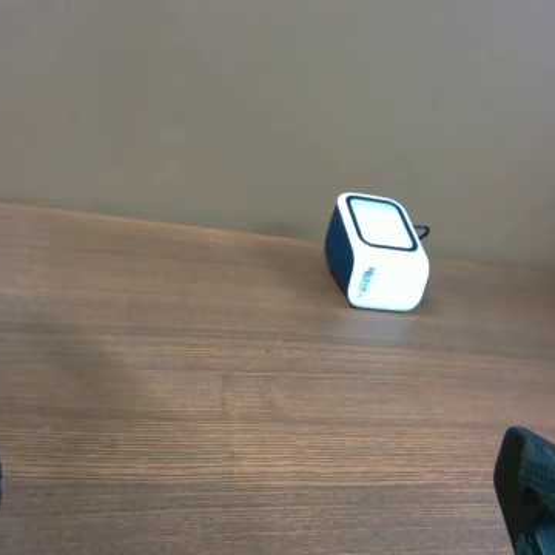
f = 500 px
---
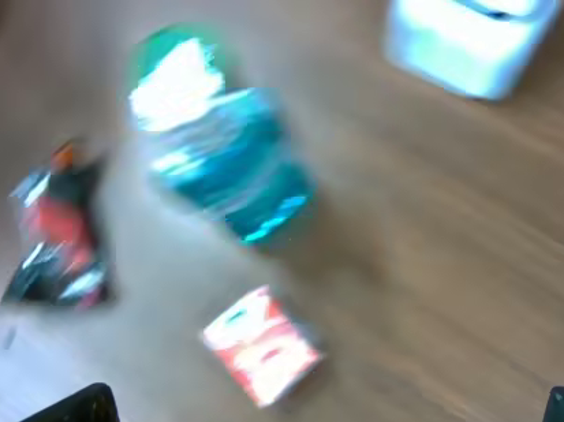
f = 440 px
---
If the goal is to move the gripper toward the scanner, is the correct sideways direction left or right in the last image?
right
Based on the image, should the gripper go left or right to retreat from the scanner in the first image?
left
